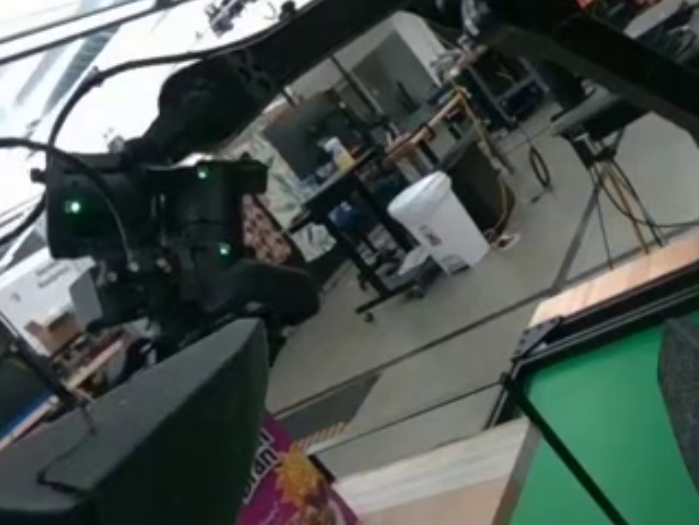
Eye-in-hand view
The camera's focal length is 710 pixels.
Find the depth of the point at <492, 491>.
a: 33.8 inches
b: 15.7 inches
b: 15.7 inches

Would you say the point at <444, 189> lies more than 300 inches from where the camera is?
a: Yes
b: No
b: No

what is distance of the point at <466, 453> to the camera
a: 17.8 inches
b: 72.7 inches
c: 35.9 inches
a: 17.8 inches

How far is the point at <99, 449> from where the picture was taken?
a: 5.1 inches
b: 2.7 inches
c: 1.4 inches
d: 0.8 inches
b: 2.7 inches

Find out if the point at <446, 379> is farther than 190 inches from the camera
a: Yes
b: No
b: No

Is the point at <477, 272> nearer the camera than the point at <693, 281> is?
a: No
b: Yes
a: No

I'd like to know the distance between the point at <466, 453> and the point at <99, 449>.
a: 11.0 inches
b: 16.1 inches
b: 16.1 inches

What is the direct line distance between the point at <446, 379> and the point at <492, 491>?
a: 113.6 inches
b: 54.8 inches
a: 113.6 inches

